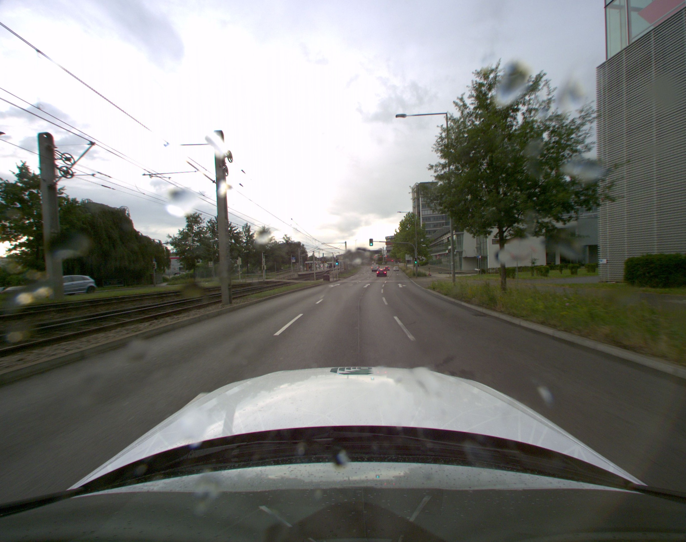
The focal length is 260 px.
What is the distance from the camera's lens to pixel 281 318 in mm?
8352

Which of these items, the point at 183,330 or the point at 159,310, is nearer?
the point at 183,330

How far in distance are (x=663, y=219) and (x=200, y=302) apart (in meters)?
24.4

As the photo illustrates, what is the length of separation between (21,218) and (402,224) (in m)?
46.1

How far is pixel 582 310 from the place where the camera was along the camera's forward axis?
585 cm

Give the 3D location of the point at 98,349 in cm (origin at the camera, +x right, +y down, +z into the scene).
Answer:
(-476, 152, 490)

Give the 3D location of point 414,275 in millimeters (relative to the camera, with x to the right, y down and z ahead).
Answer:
(10490, 925, 40227)

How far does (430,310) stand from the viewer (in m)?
9.79

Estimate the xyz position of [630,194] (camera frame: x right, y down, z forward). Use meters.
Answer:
(15.73, -4.11, 14.30)

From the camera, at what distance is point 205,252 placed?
4307 centimetres

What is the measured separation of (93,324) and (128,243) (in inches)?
1168

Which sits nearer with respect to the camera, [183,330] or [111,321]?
[183,330]

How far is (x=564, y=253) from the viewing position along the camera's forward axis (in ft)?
180

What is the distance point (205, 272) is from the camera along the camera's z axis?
56.4m

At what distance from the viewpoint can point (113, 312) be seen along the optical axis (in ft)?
32.0

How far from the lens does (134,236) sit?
33167 millimetres

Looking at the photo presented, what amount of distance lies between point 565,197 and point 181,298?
59.4 ft

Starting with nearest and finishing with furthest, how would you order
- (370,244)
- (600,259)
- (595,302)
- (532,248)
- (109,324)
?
(595,302)
(109,324)
(600,259)
(370,244)
(532,248)

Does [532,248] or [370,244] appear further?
[532,248]

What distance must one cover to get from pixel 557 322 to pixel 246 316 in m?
8.90

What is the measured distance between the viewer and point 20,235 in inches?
781

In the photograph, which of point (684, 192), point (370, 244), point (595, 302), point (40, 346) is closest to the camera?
point (40, 346)

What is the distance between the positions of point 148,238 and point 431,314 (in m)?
39.0
